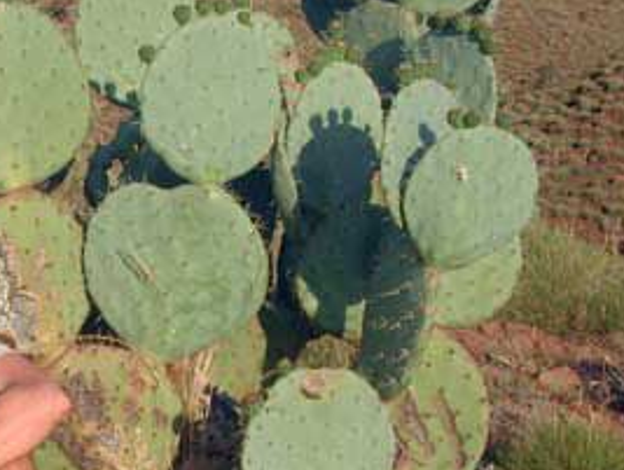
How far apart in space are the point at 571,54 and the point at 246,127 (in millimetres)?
23786

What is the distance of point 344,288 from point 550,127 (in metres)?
12.7

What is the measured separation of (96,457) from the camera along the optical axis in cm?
422

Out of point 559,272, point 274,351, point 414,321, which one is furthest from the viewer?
point 559,272

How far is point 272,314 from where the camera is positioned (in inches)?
203

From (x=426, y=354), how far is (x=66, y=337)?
1.10 metres

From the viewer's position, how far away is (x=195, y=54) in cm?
436

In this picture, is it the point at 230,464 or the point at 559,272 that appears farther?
the point at 559,272

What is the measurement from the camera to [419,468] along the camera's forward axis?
4.36 m

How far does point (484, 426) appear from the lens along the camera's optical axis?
4.48 metres

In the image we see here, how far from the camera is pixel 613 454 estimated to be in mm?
5563

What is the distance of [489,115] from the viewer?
17.9 ft

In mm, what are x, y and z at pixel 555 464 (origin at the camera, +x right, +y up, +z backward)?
(899, -851, -5491)

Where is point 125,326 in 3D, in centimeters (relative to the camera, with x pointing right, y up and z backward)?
(-56, -27, -436)

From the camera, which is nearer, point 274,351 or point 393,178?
point 393,178

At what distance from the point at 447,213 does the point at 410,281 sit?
36 cm

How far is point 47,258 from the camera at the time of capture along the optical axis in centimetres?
442

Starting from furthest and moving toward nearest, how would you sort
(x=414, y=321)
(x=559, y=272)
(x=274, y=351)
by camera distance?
1. (x=559, y=272)
2. (x=274, y=351)
3. (x=414, y=321)

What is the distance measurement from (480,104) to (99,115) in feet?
31.7

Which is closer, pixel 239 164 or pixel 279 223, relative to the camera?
pixel 239 164

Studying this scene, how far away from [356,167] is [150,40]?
1053mm

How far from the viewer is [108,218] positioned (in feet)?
14.3

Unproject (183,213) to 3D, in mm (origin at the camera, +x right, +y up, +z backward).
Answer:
(-384, 63, -4357)
